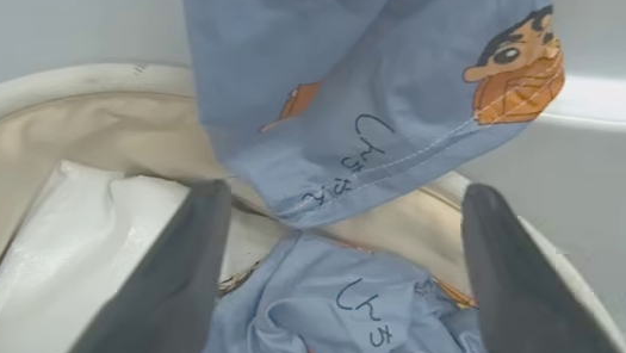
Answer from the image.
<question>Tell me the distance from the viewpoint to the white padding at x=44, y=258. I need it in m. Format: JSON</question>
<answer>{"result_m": 0.282}</answer>
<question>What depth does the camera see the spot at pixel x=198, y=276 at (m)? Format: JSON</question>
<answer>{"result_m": 0.093}</answer>
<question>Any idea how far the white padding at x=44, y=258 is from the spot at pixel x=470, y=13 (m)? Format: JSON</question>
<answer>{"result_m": 0.217}</answer>
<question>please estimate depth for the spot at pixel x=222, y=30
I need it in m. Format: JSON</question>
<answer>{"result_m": 0.180}</answer>
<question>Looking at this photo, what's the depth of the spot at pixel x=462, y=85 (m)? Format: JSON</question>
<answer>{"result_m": 0.206}</answer>
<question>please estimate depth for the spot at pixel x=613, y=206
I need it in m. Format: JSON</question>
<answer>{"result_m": 0.293}</answer>
